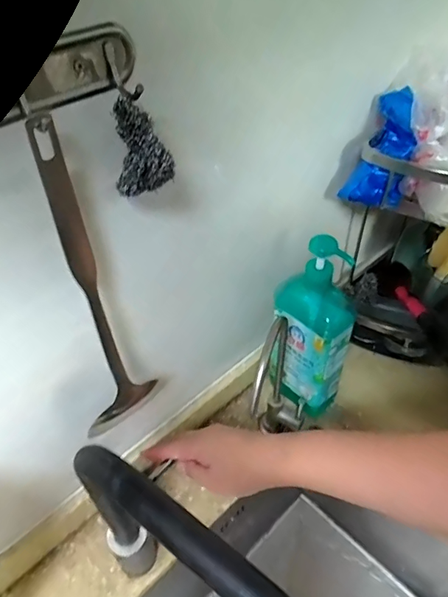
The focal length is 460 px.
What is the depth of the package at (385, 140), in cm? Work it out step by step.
Endpoints: (409, 86), (358, 203)
True span ≈ 15.6 cm
Span in pixels = √((409 − 358)² + (203 − 86)²) = 128 px
Distance from the camera = focal length × true span / span in pixels = 460 × 15.6 / 128 = 56.1 cm
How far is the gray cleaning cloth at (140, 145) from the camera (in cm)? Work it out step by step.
Endpoints: (121, 94), (126, 197)
True span ≈ 7.3 cm
Span in pixels = √((126 − 121)² + (197 − 94)²) = 103 px
Distance from the camera = focal length × true span / span in pixels = 460 × 7.3 / 103 = 32.6 cm
